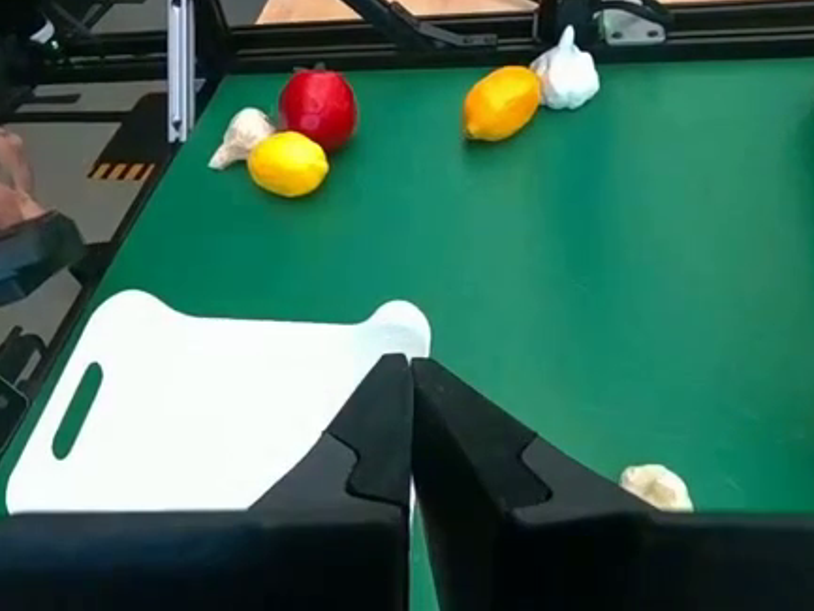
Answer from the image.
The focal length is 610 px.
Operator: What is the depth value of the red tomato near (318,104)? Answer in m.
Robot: 0.502 metres from the camera.
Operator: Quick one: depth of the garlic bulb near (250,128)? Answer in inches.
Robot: It's roughly 20.7 inches from the lens.
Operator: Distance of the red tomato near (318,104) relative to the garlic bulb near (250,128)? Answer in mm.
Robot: That's roughly 66 millimetres.
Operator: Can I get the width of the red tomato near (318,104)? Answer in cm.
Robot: It's about 6.7 centimetres across.
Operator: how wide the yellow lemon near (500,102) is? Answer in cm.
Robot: Something like 6.1 centimetres.
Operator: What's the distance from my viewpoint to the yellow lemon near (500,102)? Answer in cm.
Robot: Somewhere near 49.0 centimetres.
